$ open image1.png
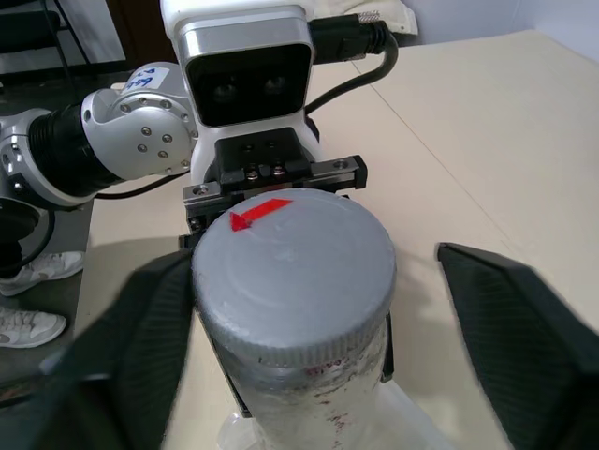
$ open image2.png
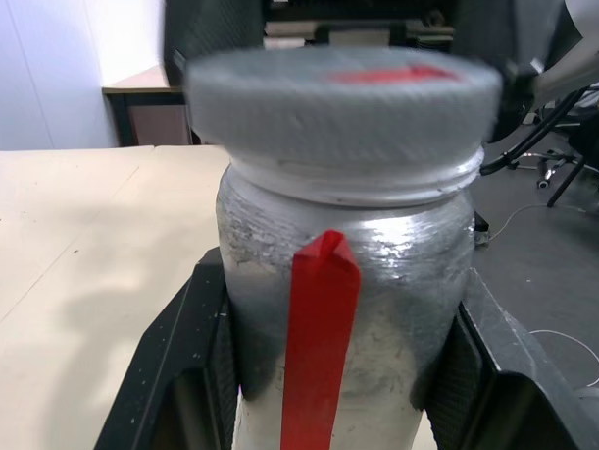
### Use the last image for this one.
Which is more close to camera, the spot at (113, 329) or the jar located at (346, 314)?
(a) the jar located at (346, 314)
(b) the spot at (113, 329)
(a)

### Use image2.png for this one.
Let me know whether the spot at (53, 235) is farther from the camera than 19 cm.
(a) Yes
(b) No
(a)

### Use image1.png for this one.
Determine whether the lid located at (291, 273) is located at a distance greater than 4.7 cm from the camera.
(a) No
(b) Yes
(b)

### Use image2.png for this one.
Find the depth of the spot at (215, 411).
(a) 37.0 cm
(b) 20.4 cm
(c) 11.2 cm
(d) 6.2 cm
(d)

